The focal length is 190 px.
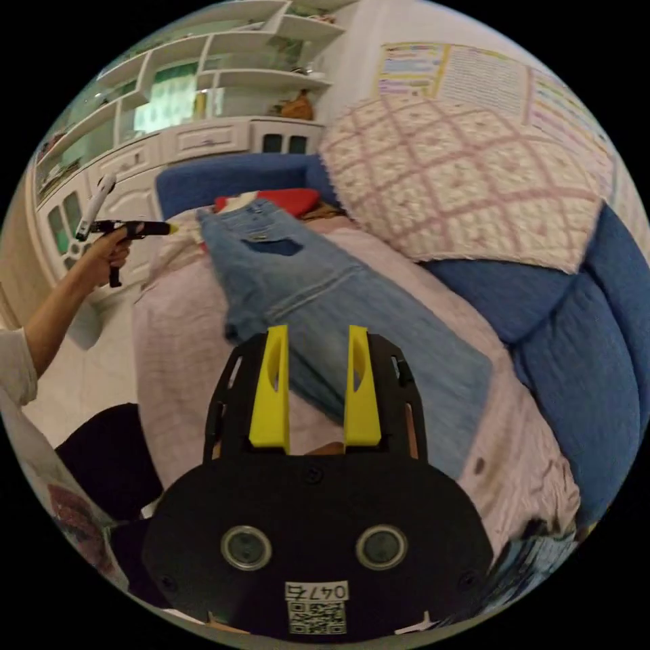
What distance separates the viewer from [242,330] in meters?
0.307

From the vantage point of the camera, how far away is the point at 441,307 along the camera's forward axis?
0.437 metres

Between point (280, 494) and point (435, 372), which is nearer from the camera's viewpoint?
point (280, 494)

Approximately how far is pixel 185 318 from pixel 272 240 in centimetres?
32.2

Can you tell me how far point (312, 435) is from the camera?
23.9cm

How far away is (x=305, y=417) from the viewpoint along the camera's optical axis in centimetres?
25.1

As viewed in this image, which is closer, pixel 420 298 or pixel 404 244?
pixel 420 298

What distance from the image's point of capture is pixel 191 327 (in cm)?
30.4

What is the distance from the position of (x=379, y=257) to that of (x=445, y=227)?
8.28 inches

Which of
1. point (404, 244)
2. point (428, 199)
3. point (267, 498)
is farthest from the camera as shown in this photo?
point (404, 244)

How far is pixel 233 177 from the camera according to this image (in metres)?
0.663

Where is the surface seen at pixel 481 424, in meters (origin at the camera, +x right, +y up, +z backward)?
(0.296, -0.181, -0.271)

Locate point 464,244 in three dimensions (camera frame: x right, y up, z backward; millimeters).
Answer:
(355, 227, -391)

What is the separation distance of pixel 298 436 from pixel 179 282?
436 millimetres

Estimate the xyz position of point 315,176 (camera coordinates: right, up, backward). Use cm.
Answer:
(-6.4, 74.2, -73.7)

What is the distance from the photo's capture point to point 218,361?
0.277 m

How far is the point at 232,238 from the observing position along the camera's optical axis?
1.330 ft

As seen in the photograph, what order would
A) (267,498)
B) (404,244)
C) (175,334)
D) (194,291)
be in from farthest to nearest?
(404,244) > (194,291) > (175,334) > (267,498)

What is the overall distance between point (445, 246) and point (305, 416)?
0.531 m

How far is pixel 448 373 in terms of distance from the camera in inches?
12.77

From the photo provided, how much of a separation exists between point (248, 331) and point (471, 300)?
0.566m

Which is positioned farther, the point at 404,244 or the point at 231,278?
the point at 404,244

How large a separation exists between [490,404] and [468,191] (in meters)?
0.527
